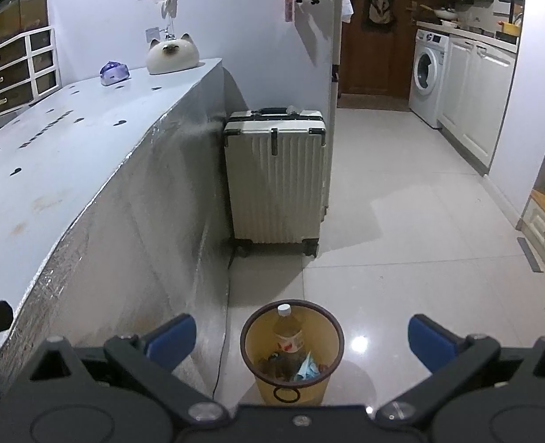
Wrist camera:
1. What depth does the camera see the surface at (x=505, y=2) at, in inches?
approximately 66.1 inches
2. For the log: distance between the surface at (x=505, y=2) and the surface at (x=459, y=433), in inches?
approximately 119.1 inches
3. Camera distance of the surface at (x=444, y=149), in inches?
approximately 86.1 inches
4. Check which of the surface at (x=527, y=320) and the surface at (x=371, y=139) is farther from the camera.
the surface at (x=371, y=139)
5. Between the surface at (x=371, y=139) and the surface at (x=233, y=150), how far is it, in inches?
approximately 61.0 inches
